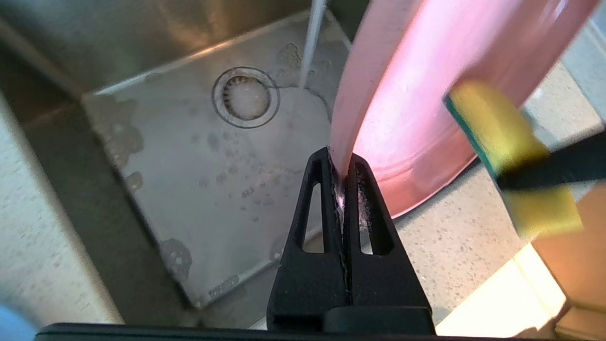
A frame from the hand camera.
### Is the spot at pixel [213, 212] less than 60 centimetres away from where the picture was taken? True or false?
true

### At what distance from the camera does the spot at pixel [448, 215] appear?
The depth is 34.7 centimetres.

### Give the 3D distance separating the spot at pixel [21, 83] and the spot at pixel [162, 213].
roughly 22.9 centimetres

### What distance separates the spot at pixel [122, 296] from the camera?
The spot at pixel [122, 296] sits about 28.4 centimetres away.

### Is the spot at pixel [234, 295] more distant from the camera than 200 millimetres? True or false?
true

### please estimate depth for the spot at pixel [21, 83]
Approximately 33.0 centimetres.

